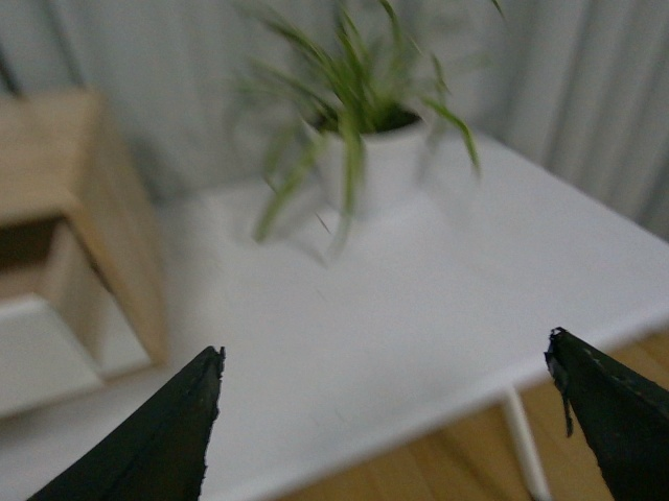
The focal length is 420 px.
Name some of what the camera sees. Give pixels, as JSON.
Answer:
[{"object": "potted plant", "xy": [362, 136]}]

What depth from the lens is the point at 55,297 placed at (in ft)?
0.796

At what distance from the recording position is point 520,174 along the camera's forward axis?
2.285 ft

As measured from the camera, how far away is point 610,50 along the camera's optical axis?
68.5 cm

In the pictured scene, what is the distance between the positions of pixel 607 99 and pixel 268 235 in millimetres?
660

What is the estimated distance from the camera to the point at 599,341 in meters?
0.435

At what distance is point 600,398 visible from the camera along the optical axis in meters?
0.083

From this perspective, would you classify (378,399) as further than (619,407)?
Yes

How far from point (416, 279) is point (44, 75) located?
1.663 ft

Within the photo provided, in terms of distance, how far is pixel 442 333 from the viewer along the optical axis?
0.452 metres

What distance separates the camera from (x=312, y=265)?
0.545 metres

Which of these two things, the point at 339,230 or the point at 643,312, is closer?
the point at 643,312

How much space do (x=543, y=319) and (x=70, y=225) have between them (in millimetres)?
463

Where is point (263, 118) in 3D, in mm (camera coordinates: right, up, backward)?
(-109, 211, -640)

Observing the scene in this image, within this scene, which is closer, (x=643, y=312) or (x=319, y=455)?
(x=319, y=455)

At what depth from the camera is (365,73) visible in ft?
1.814

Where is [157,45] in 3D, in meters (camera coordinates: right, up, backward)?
(-0.225, 0.267, -0.523)

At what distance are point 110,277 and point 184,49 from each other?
0.350 m
